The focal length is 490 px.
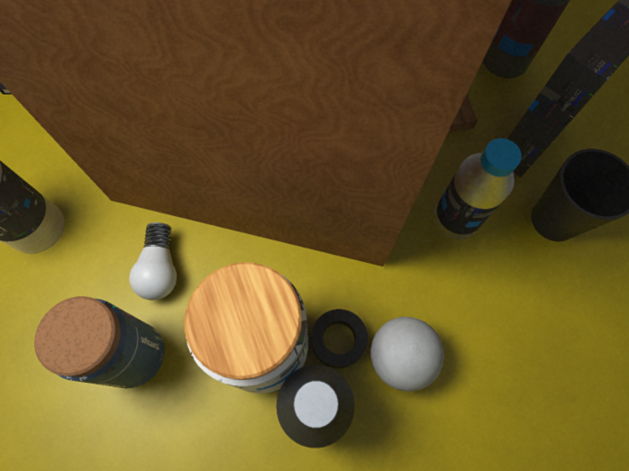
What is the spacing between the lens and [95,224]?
0.53 m

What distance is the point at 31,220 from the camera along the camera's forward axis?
0.48 m

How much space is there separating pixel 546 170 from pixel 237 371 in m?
0.42

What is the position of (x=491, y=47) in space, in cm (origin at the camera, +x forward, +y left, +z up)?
(58.2, -21.3, 22.7)

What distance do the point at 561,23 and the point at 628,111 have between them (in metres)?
0.15

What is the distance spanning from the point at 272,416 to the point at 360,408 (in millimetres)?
84

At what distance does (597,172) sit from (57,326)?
505 mm

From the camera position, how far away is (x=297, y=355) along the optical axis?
1.193ft

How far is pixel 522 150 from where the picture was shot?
1.707ft

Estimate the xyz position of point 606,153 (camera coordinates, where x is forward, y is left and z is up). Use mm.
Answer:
(462, -279, 78)

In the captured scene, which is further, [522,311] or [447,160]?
[447,160]

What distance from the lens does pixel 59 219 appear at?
52.1 centimetres

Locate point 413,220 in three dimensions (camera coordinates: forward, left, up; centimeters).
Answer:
(53.7, -10.8, 1.7)

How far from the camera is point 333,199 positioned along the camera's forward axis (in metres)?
0.39

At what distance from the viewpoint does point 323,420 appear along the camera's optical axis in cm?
33.6

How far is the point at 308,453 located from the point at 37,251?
34.4 centimetres

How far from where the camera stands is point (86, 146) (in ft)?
1.37

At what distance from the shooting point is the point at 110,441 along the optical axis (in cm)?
45.9

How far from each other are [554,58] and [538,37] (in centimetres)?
9.5
